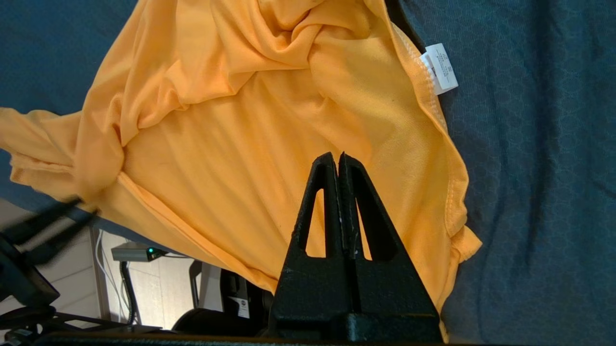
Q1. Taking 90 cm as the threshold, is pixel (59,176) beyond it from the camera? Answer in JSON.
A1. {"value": false}

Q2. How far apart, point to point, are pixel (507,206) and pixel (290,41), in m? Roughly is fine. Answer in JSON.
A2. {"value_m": 0.18}

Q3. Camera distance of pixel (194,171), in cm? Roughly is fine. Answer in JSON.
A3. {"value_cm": 29}

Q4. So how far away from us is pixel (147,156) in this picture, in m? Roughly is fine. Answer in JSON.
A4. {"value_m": 0.31}

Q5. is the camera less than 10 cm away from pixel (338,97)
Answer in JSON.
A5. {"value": false}

